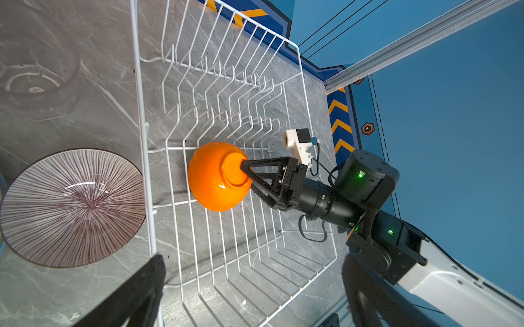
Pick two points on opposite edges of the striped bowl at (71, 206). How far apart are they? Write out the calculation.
Real span ≈ 12.8 cm
Opposite edges: (67, 150), (76, 266)
Apparent span = sqrt((76 - 67)^2 + (266 - 150)^2) = 116 px
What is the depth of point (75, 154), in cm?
22.8
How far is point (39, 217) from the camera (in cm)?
20.5
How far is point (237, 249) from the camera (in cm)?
35.8
